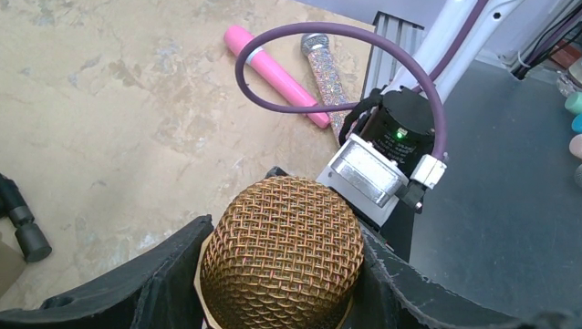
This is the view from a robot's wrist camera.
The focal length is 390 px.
The range from the camera to pixel x=328, y=89 is 0.655 meters.
Relative to the camera, pixel x=472, y=188 sits at a depth of 0.631 meters.
The image puts pixel x=174, y=106 at a depth of 0.625 meters.
Pixel x=207, y=147 has a depth from the camera of 0.601 meters.
From where the picture was taken, pixel x=100, y=251 is about 0.508 meters away.
Between pixel x=111, y=24 and pixel x=123, y=170, the more distant from the lens is pixel x=111, y=24.
